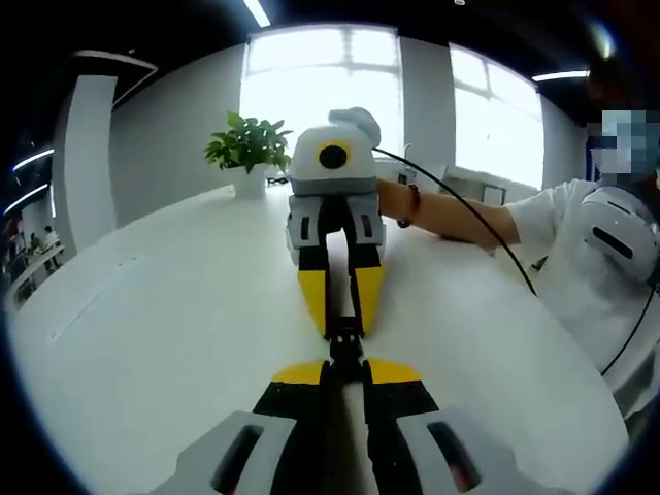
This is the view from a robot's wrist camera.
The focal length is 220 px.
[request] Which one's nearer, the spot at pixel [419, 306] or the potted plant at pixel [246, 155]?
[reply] the spot at pixel [419, 306]
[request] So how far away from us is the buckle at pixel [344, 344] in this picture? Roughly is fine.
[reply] approximately 133 mm
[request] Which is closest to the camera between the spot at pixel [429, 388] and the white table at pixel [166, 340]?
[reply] the spot at pixel [429, 388]
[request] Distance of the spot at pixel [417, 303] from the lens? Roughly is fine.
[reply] approximately 182 mm
